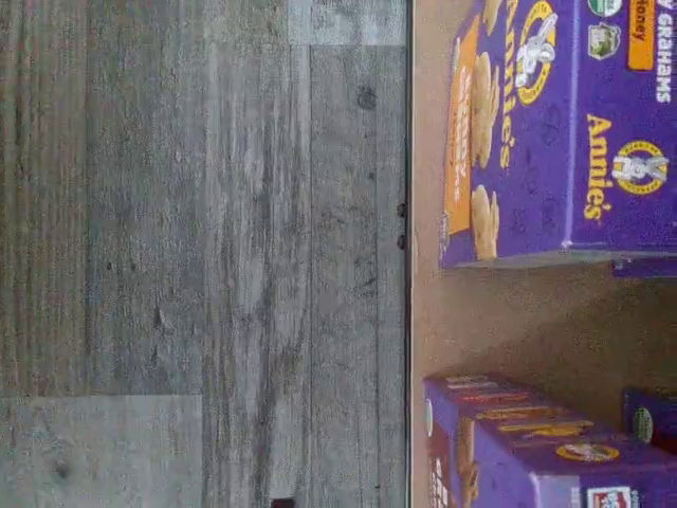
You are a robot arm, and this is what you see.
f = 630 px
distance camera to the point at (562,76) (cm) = 19.8
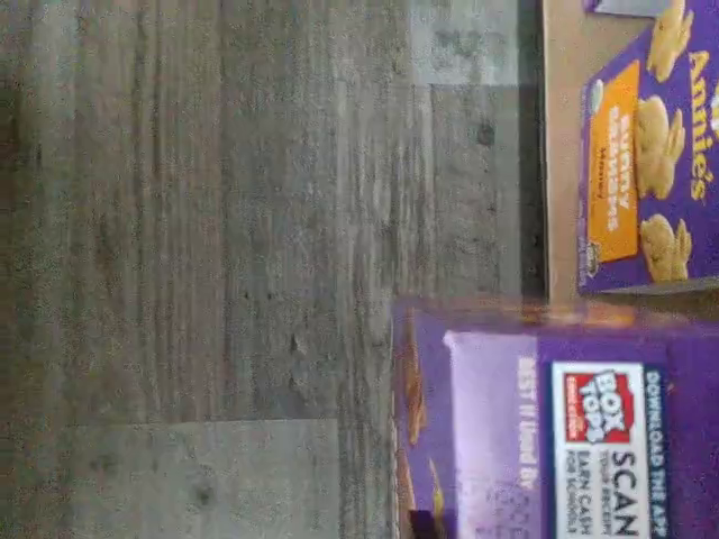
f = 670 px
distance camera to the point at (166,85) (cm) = 49.6
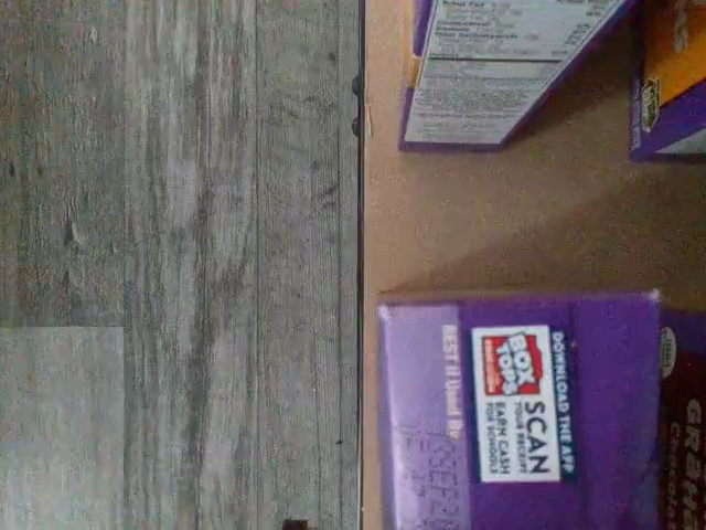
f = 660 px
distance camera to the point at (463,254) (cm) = 31.1
